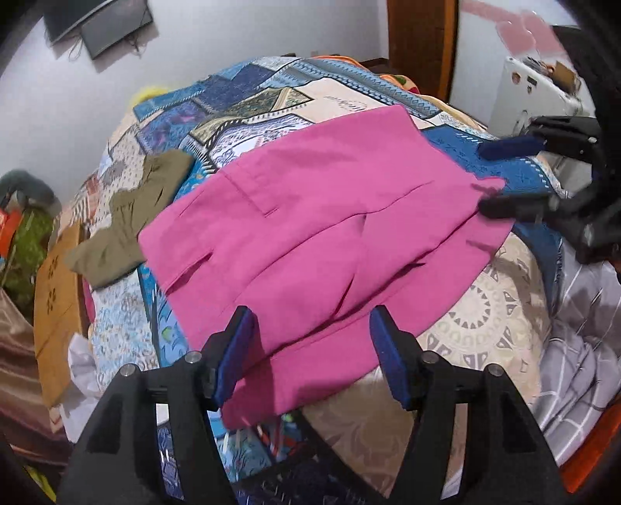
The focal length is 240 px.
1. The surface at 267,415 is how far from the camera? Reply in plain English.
The estimated depth of the surface at 267,415 from the camera is 10.5 cm.
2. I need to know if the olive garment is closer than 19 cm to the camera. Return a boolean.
False
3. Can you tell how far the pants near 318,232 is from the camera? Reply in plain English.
Looking through the camera, the pants near 318,232 is about 16.1 cm away.
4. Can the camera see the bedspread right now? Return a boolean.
True
